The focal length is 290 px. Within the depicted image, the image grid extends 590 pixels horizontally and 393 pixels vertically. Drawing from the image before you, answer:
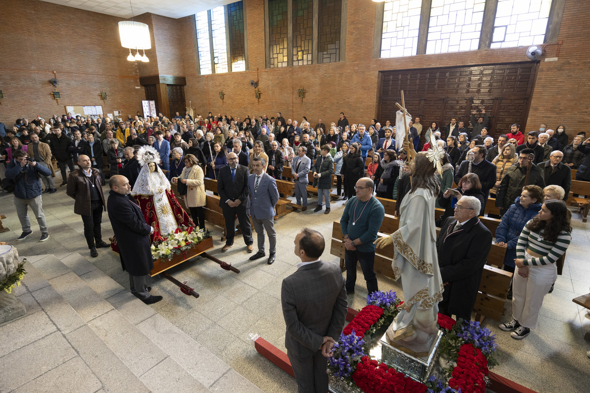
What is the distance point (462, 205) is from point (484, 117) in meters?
10.3

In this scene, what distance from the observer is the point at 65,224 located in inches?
255

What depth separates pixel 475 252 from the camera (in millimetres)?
2670

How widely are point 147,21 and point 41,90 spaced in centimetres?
740

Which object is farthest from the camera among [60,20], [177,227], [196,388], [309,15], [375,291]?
[60,20]

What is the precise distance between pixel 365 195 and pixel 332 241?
1398 mm

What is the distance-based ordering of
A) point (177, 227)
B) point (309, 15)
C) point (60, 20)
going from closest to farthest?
point (177, 227)
point (309, 15)
point (60, 20)

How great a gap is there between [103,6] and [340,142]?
1738 centimetres

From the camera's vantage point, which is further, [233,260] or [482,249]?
[233,260]

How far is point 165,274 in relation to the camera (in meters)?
4.21

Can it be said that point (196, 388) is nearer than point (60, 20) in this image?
Yes

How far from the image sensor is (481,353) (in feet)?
8.33

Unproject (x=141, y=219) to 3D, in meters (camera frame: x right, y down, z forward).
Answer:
(-1.88, 0.29, 3.57)

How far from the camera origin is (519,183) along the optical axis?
4.81 meters

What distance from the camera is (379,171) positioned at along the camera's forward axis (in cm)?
616

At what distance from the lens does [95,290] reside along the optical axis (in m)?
4.02

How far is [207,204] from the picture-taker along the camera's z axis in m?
5.89

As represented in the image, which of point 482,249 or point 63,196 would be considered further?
point 63,196

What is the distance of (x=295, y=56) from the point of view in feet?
49.7

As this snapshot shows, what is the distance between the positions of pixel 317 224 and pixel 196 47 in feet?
59.7

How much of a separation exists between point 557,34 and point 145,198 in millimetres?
12682

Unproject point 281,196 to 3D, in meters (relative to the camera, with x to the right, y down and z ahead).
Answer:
(-0.33, 0.01, 7.52)

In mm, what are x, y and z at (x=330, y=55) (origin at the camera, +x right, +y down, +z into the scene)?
(1682, -6765, 14008)
